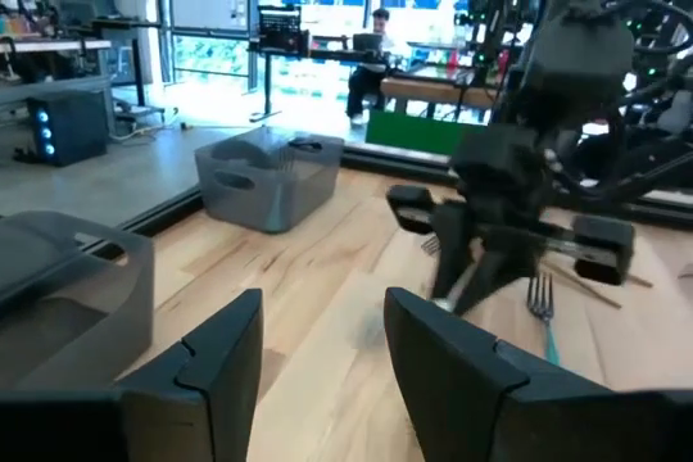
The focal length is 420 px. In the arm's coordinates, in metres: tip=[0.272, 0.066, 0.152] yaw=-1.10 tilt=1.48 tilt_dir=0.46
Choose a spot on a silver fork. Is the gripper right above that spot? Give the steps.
Silver fork: at (543, 302)
Spot straight below the gripper: below the image
Error right in the image ≈ 0.245 m
Error up in the image ≈ 0.240 m
Image right, in the arm's axes = (cos(yaw), sin(yaw)) = (cos(-1.10), sin(-1.10)) = (0.454, -0.891)
Image up, in the arm's axes = (-sin(yaw), cos(yaw)) = (0.891, 0.454)
Move = error right · image right + error up · image up = 0.245 · (0.454, -0.891) + 0.240 · (0.891, 0.454) = (0.325, -0.109) m
Goal = tip + move = (0.272, 0.066) + (0.325, -0.109) = (0.597, -0.043) m
Length of the move = √(0.325² + (-0.109)²) = 0.343 m
Lined up (within 0.02 m)? 0.343 ≥ 0.02, so no
